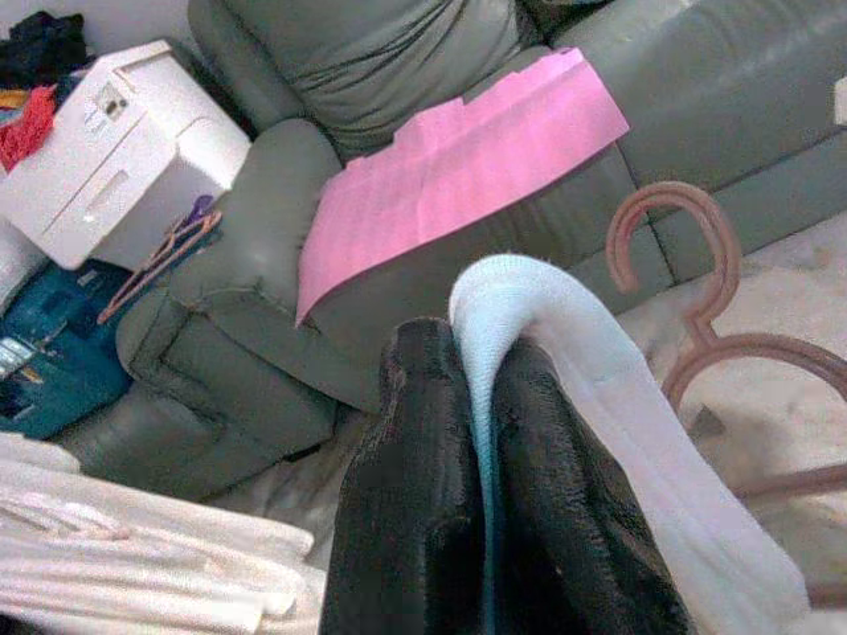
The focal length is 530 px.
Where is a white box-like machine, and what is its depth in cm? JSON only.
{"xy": [121, 147], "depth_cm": 95.4}
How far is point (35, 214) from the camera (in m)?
1.001
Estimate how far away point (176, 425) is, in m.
1.101
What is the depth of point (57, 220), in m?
1.009
